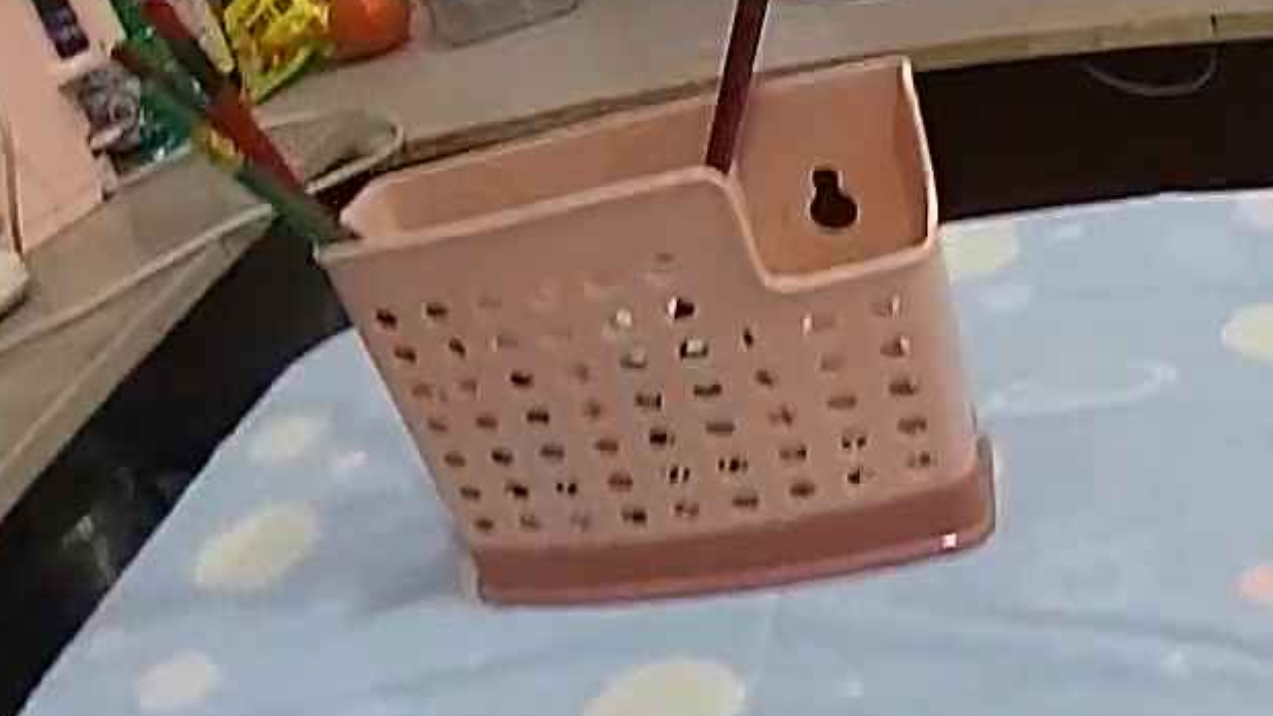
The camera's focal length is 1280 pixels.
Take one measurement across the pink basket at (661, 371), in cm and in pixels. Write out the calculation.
Physical size ≈ 16.1 cm
Opposite edges: (609, 118), (704, 592)
Size in the image = √((704 − 609)² + (592 − 118)²) = 483 px
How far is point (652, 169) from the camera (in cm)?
40.3
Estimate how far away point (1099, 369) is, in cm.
46.2
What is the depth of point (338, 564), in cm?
51.1
